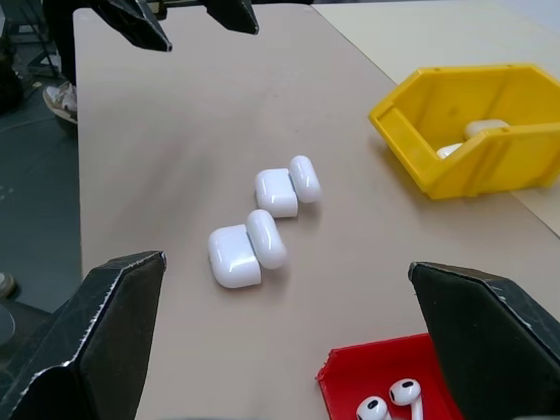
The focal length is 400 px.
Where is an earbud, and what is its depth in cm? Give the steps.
Pixel: (372, 413)
Opposite edges: (357, 418), (387, 405)
Apparent size = √((387 - 357)² + (418 - 405)²) = 33 px
True size ≈ 1.7 cm
Depth = focal length × true size / apparent size = 400 × 1.7 / 33 = 20.6 cm
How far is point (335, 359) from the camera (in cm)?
21.8
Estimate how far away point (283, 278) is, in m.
0.28
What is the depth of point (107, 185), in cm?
34.0
